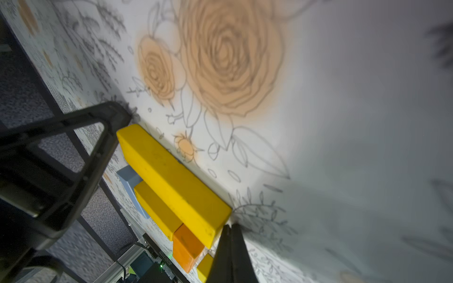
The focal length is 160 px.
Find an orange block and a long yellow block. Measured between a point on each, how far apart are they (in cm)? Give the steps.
Orange block: at (187, 246), depth ≈ 14.2 cm
Long yellow block: at (194, 202), depth ≈ 8.9 cm
Gap in the image plane ≈ 5.7 cm
Depth gap = 14.2 − 8.9 = 5.3 cm
Distance = √(gap in the image plane² + depth gap²) = √(5.7² + 5.3²) = 7.8 cm
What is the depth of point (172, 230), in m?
0.144
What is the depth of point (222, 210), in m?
0.088
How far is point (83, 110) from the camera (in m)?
0.101
